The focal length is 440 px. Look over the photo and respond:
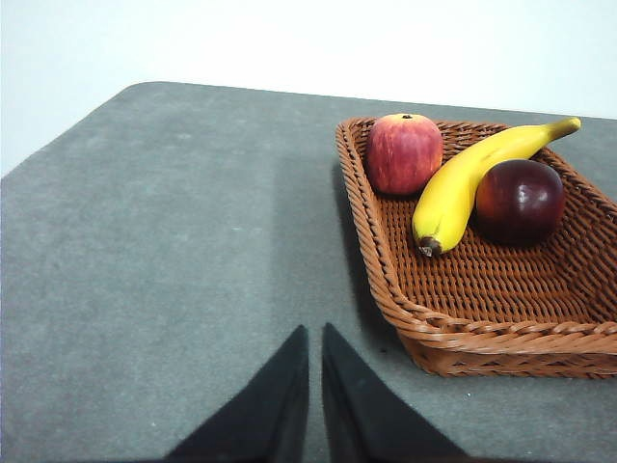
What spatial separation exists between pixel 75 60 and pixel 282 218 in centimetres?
49.8

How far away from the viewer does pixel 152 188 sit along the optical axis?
40.9cm

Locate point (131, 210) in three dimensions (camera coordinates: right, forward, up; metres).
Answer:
(-0.157, 0.374, 0.018)

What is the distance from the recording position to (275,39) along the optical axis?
656 millimetres

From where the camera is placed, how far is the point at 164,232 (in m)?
0.352

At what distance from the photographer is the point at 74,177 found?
0.413 m

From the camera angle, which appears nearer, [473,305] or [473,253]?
[473,305]

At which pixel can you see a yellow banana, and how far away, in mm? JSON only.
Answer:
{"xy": [472, 177], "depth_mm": 362}

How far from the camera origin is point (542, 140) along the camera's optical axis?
0.387 m

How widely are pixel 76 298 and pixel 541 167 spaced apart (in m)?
0.342

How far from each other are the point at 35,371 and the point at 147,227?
0.475 feet

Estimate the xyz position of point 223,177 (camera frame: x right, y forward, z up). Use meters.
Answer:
(-0.093, 0.439, 0.055)

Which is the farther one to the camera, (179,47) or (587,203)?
(179,47)

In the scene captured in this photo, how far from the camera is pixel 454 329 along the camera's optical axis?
0.682ft

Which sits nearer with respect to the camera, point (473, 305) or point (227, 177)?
point (473, 305)

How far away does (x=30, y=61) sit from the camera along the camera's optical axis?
658mm

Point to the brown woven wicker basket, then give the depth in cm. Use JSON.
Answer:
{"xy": [501, 329], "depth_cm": 20.6}

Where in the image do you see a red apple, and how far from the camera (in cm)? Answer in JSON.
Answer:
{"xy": [404, 153], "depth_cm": 37.2}

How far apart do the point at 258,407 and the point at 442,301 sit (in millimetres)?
236

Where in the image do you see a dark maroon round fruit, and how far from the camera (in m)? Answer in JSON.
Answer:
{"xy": [521, 200], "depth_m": 0.325}

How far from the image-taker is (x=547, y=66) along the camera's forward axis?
684 mm
